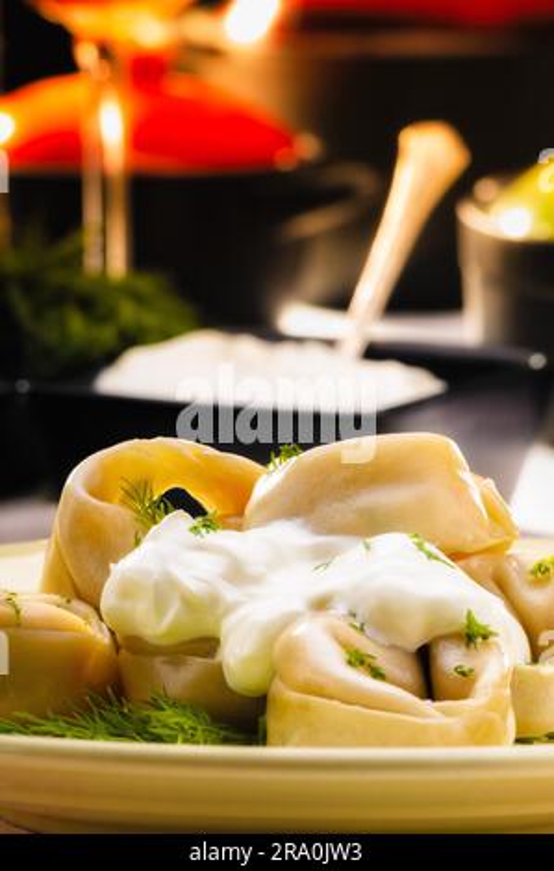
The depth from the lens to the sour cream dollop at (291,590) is 19.7 in.
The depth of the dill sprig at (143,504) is 21.2 in.
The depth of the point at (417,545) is 19.7 in.
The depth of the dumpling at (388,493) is 20.3 in.
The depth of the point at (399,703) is 18.7 in.
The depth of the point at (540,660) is 20.2 in.
